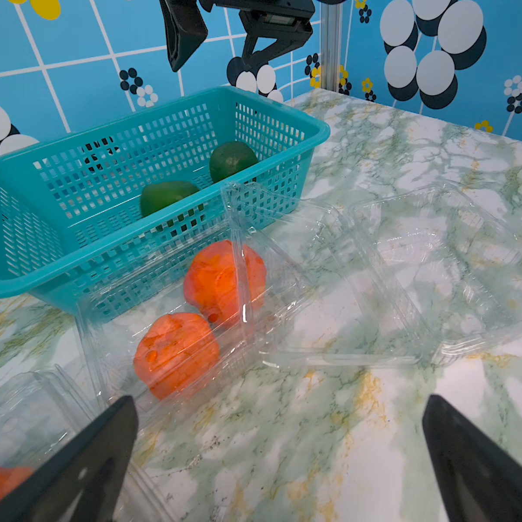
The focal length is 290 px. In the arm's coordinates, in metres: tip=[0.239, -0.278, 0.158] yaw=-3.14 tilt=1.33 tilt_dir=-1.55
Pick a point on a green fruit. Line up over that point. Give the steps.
Green fruit: at (232, 158)
Going straight down, the gripper lands at: (292, 509)
Gap right in the image ≈ -0.059 m
Gap up in the image ≈ 0.319 m
Image right, in the arm's axes = (cos(yaw), sin(yaw)) = (cos(-3.14), sin(-3.14)) = (-1.000, -0.002)
Image up, in the arm's axes = (-sin(yaw), cos(yaw)) = (0.002, -1.000)
Move = gap right · image right + gap up · image up = -0.059 · (-1.000, -0.002) + 0.319 · (0.002, -1.000) = (0.060, -0.319) m
Target = tip + move = (0.239, -0.278) + (0.060, -0.319) = (0.299, -0.597) m
Distance to move = √(0.060² + (-0.319)²) = 0.325 m
Lined up before moving (within 0.02 m)? 0.325 ≥ 0.02, so no
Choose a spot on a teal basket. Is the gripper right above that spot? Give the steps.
Teal basket: at (61, 234)
Going straight down, the gripper lands at: (292, 509)
Gap right in the image ≈ -0.306 m
Gap up in the image ≈ 0.274 m
Image right, in the arm's axes = (cos(yaw), sin(yaw)) = (cos(-3.14), sin(-3.14)) = (-1.000, -0.002)
Image up, in the arm's axes = (-sin(yaw), cos(yaw)) = (0.002, -1.000)
Move = gap right · image right + gap up · image up = -0.306 · (-1.000, -0.002) + 0.274 · (0.002, -1.000) = (0.307, -0.273) m
Target = tip + move = (0.239, -0.278) + (0.307, -0.273) = (0.546, -0.551) m
Distance to move = √(0.307² + (-0.273)²) = 0.411 m
Lined up (within 0.02 m)? 0.411 ≥ 0.02, so no
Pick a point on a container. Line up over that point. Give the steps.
Container: at (487, 290)
Going straight down, the gripper lands at: (292, 509)
Gap right in the image ≈ 0.204 m
Gap up in the image ≈ 0.156 m
Image right, in the arm's axes = (cos(yaw), sin(yaw)) = (cos(-3.14), sin(-3.14)) = (-1.000, -0.002)
Image up, in the arm's axes = (-sin(yaw), cos(yaw)) = (0.002, -1.000)
Move = gap right · image right + gap up · image up = 0.204 · (-1.000, -0.002) + 0.156 · (0.002, -1.000) = (-0.204, -0.156) m
Target = tip + move = (0.239, -0.278) + (-0.204, -0.156) = (0.035, -0.434) m
Distance to move = √((-0.204)² + (-0.156)²) = 0.257 m
Lined up before moving (within 0.02 m)? 0.257 ≥ 0.02, so no
